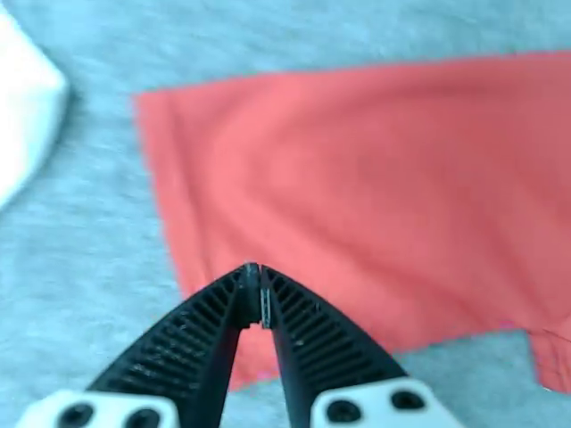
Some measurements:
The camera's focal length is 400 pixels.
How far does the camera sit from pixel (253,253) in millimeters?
roughly 217 mm
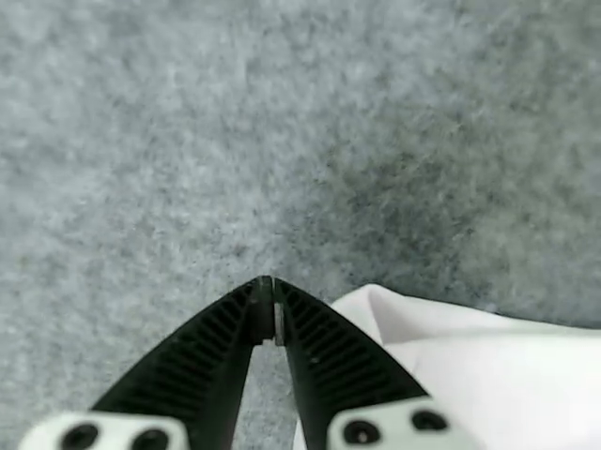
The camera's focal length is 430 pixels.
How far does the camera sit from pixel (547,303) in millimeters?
roughly 137 mm
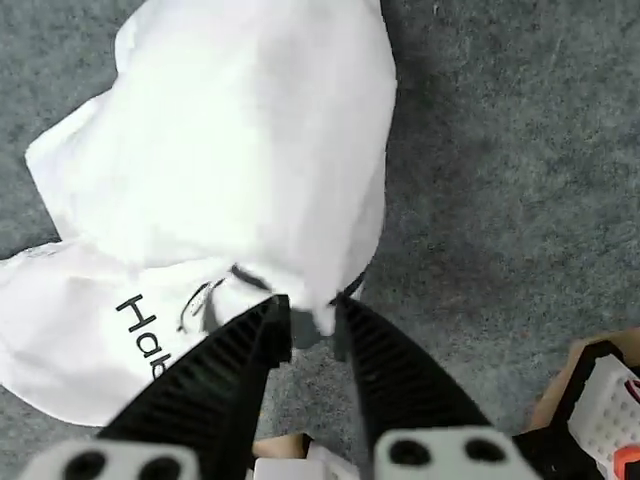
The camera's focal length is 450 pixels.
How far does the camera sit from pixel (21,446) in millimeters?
roughly 294 mm
